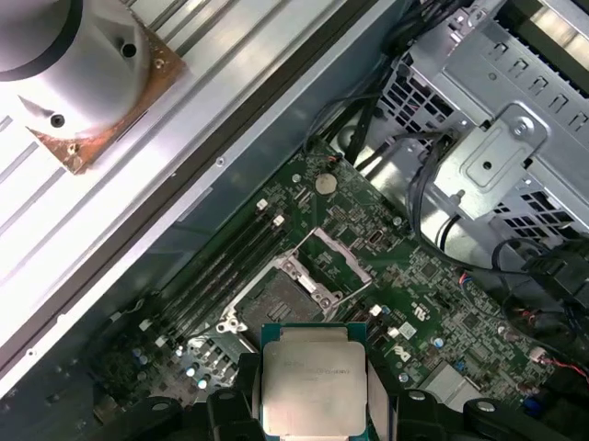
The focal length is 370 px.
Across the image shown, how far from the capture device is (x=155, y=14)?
1.230 feet

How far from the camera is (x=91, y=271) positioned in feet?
0.61

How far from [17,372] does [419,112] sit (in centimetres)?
32.5

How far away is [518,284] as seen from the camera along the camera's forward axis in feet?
1.06

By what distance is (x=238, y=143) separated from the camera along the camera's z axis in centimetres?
19.0

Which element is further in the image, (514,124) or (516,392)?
(516,392)

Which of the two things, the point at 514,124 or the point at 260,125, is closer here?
the point at 260,125

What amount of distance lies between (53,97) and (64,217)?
118 mm

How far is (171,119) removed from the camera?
0.37 m

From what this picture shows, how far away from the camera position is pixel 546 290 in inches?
11.16

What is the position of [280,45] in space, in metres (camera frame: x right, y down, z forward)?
(-0.013, -0.182, 0.369)

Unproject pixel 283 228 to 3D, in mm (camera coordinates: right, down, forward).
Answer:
(-8, 4, 331)

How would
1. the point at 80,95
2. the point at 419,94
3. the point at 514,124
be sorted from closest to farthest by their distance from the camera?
1. the point at 514,124
2. the point at 419,94
3. the point at 80,95

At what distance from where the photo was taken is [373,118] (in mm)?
362

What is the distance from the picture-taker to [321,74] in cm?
19.6

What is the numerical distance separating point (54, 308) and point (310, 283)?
19.7 cm

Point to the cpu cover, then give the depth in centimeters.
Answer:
(346, 254), 27.7 centimeters

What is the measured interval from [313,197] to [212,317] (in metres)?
0.14
